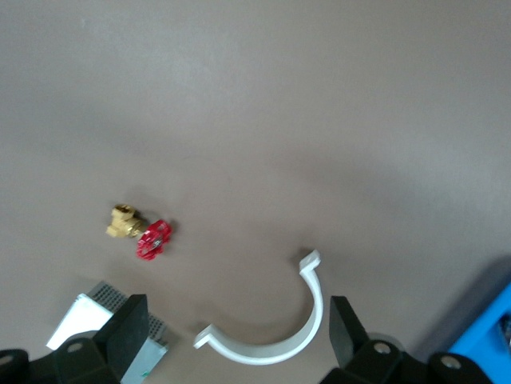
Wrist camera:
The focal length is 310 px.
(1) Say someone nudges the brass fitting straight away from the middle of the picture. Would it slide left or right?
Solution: left
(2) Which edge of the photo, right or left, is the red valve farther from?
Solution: right
